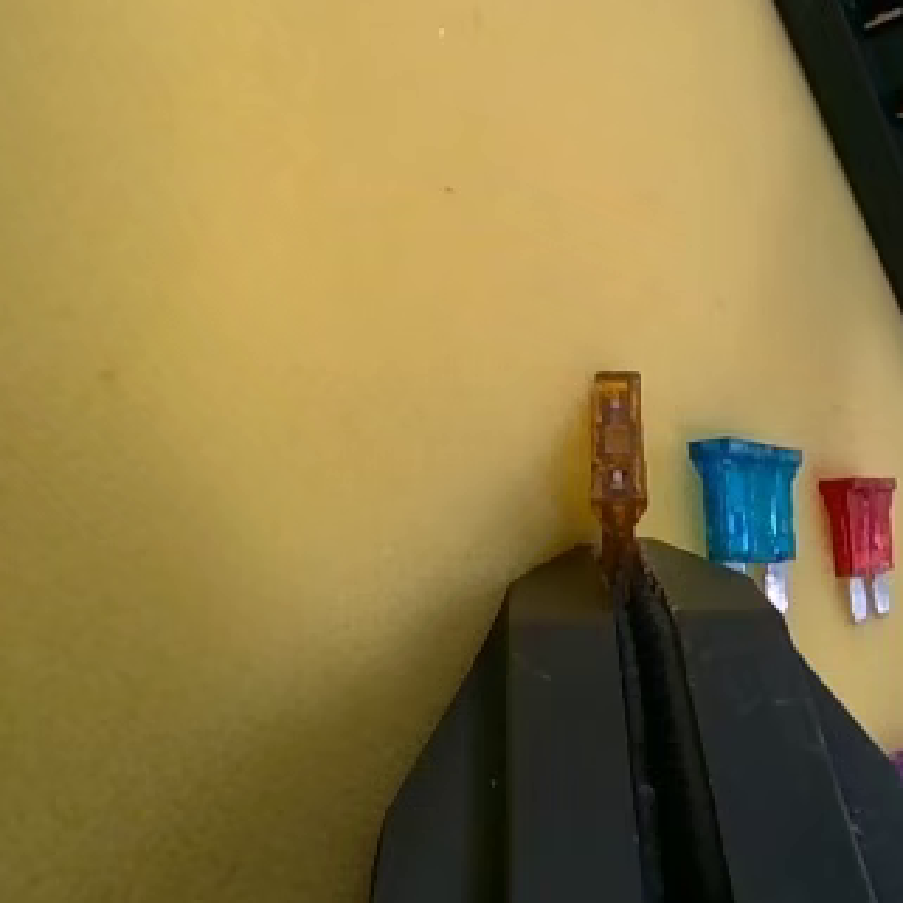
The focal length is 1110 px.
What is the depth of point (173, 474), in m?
0.07
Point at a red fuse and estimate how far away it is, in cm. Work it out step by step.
Pixel: (859, 502)
Edges: (857, 479), (857, 620)
Apparent size = 620 - 479 = 141 px
True size ~ 1.9 cm
Depth = focal length * true size / apparent size = 1110 * 1.9 / 141 = 15.0 cm
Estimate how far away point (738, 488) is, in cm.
12.4
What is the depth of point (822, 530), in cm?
14.9
